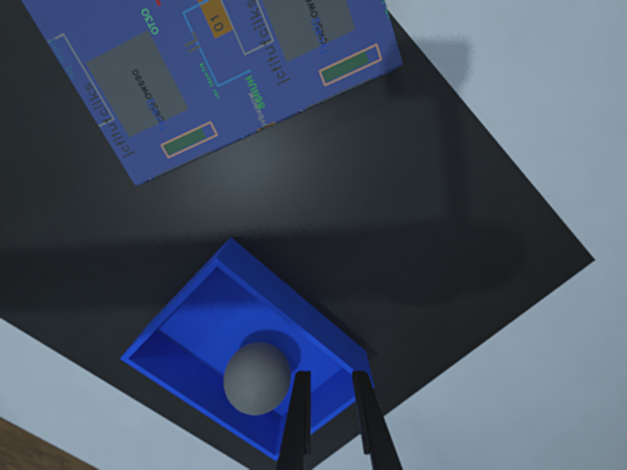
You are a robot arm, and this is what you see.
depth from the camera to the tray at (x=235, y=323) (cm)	28.1
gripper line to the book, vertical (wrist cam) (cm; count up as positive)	15.5
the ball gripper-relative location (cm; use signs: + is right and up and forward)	-5.2, -6.3, 6.5
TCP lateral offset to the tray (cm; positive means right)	-7.8
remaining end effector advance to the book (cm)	9.5
